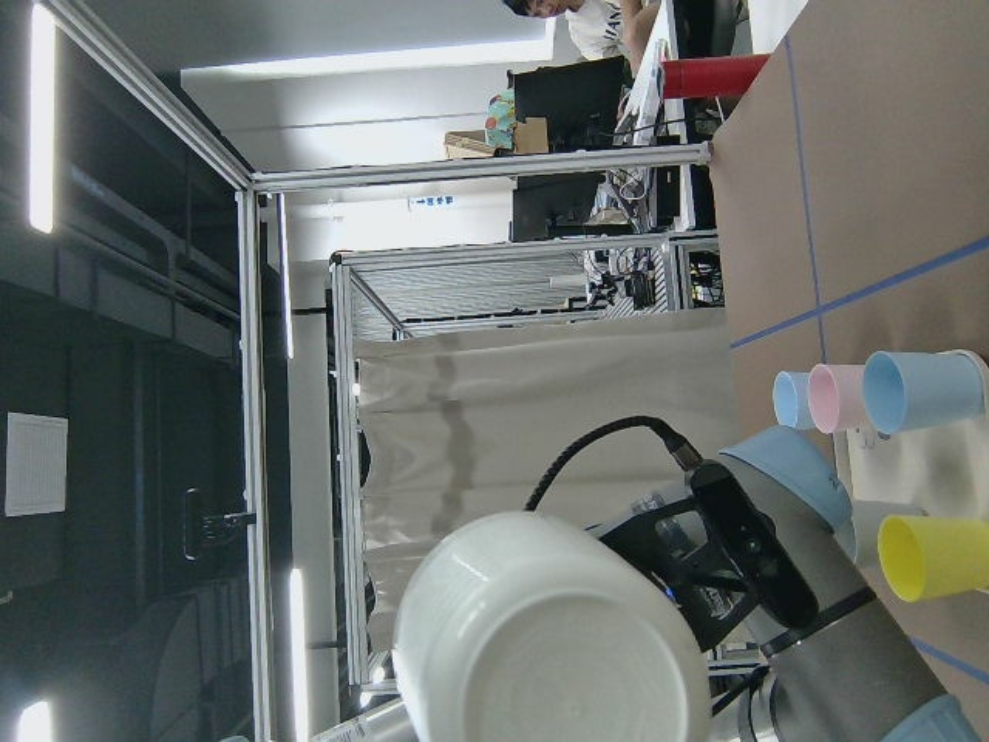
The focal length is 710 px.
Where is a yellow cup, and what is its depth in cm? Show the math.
Position in the image: (932, 557)
Edges: (933, 518), (933, 597)
Span in pixels = 597 - 518 = 79 px
Real span ~ 6.7 cm
Depth = focal length * real span / span in pixels = 710 * 6.7 / 79 = 60.2 cm
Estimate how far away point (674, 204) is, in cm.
210.6
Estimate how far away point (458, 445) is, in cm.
196.0
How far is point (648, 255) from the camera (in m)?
2.18
